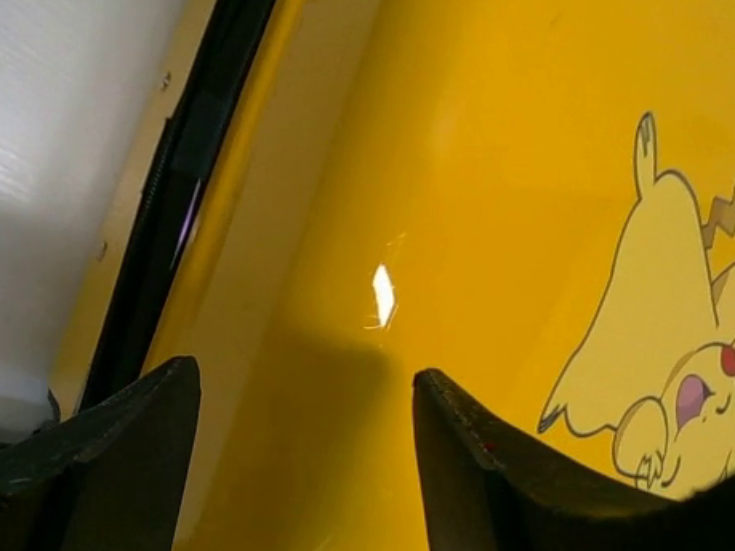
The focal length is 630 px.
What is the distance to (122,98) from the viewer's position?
12.79 inches

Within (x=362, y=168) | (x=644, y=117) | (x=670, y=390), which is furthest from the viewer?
(x=670, y=390)

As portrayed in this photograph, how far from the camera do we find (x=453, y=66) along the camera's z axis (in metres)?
0.17

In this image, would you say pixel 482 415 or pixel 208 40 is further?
pixel 208 40

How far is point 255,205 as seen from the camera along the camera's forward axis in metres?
0.18

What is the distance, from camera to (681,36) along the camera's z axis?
22.2 centimetres

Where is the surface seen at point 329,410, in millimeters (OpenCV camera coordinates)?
(-10, 35, 161)

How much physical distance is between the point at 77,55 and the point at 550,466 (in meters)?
0.31

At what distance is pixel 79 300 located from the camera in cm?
31.8

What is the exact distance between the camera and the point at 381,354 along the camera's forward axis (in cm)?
16.3

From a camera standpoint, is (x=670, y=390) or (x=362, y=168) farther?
(x=670, y=390)

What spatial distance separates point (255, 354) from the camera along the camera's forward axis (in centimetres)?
16.4

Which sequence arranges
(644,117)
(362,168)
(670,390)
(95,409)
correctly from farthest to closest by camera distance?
1. (670,390)
2. (644,117)
3. (362,168)
4. (95,409)

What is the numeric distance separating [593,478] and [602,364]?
0.498ft

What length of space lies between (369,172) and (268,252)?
3.5 cm

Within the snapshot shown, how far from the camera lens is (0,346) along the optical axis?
30.5 cm

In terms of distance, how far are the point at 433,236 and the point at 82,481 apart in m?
0.11

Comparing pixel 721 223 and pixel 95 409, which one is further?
pixel 721 223

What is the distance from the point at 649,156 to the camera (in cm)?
22.1

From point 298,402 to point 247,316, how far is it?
0.091ft

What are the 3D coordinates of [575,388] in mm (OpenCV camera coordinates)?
(70, 38, 216)

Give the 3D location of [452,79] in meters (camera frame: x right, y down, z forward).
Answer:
(0.021, -0.050, 0.165)

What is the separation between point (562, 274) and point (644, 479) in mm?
112
